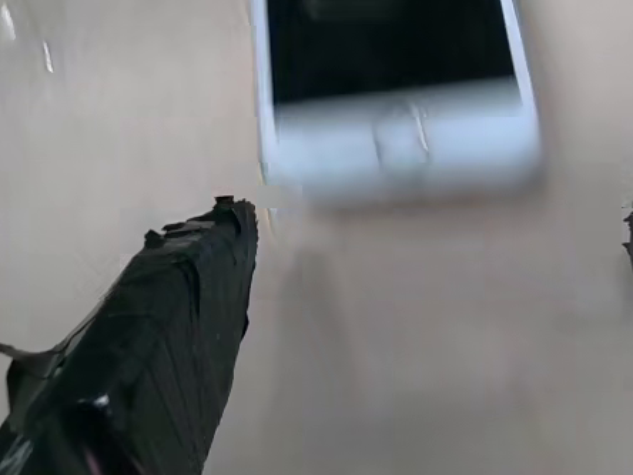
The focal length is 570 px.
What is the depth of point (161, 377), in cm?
6.3
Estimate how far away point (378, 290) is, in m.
0.122
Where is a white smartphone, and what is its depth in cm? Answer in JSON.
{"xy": [395, 92], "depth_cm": 11.9}
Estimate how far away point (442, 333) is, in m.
0.121
